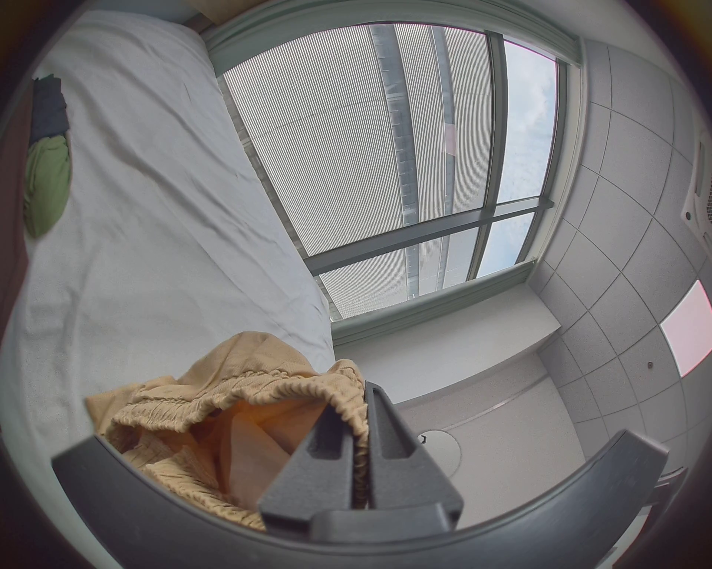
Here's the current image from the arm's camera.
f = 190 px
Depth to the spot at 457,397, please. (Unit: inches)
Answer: 82.9
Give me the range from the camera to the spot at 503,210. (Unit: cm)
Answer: 143.6
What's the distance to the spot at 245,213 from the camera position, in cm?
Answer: 65.3
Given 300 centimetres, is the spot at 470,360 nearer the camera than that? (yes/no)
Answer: yes
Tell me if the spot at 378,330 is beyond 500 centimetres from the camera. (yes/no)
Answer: no
